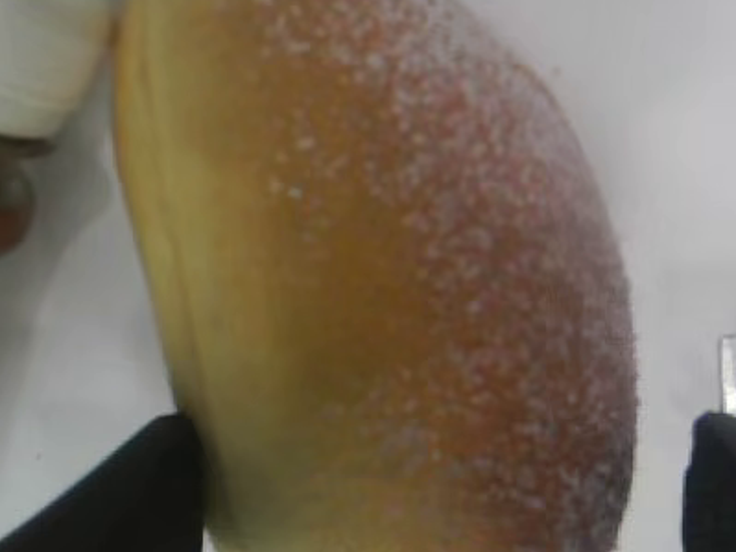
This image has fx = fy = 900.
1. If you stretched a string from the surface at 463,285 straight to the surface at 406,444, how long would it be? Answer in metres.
0.019 m or so.
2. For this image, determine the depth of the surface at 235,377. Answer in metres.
Roughly 0.102 m from the viewpoint.
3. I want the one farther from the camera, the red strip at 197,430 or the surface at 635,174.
I don't see a red strip.
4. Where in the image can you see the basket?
I don't see any basket in this image.
